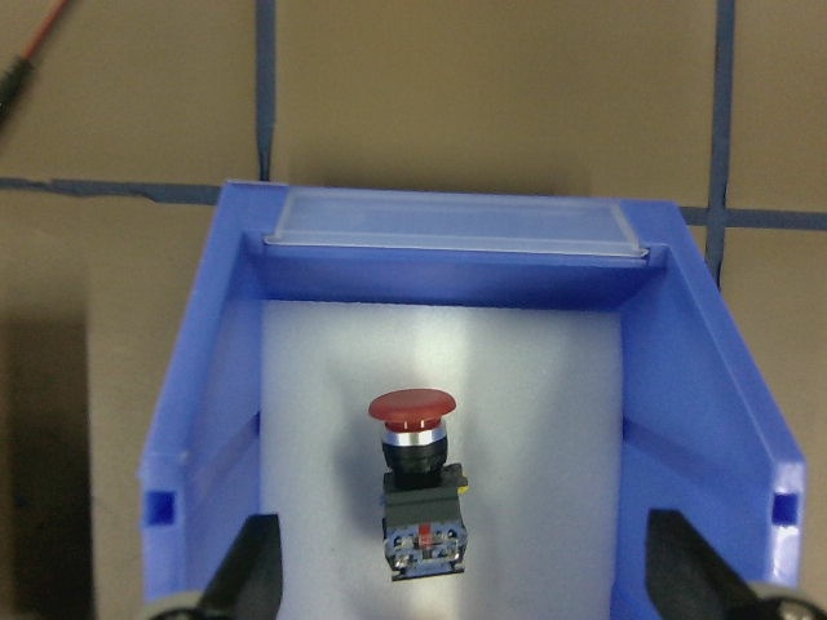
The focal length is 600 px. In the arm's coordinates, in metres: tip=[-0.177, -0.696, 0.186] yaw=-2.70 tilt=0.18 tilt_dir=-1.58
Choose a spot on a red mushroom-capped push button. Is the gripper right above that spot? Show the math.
Red mushroom-capped push button: pixel (406, 410)
Where the gripper would land: (427, 457)
Offset right in the image ≈ -0.008 m
Offset up in the image ≈ 0.019 m
Image right, in the arm's axes = (cos(yaw), sin(yaw)) = (cos(-2.70), sin(-2.70)) = (-0.904, -0.427)
Image up, in the arm's axes = (-sin(yaw), cos(yaw)) = (0.427, -0.904)
Move = offset right × image right + offset up × image up = -0.008 × (-0.904, -0.427) + 0.019 × (0.427, -0.904) = (0.015, -0.014) m
Target = tip + move = (-0.177, -0.696) + (0.015, -0.014) = (-0.162, -0.710) m
Distance to move = √(0.015² + (-0.014)²) = 0.021 m
Lined up (within 0.02 m)? 0.021 ≥ 0.02, so no
